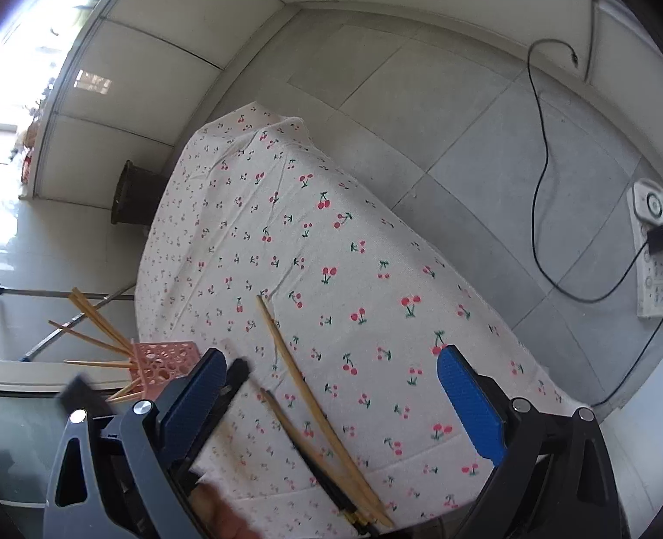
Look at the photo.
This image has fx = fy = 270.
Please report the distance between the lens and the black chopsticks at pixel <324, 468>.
20.4 centimetres
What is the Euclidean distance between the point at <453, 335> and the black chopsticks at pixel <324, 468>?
17.6 centimetres
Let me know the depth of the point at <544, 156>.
31.2 centimetres
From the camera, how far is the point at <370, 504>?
16.8 centimetres
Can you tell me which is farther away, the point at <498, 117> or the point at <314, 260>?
the point at <498, 117>
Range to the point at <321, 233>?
23.0 centimetres
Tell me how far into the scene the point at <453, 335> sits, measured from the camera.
16.1 centimetres
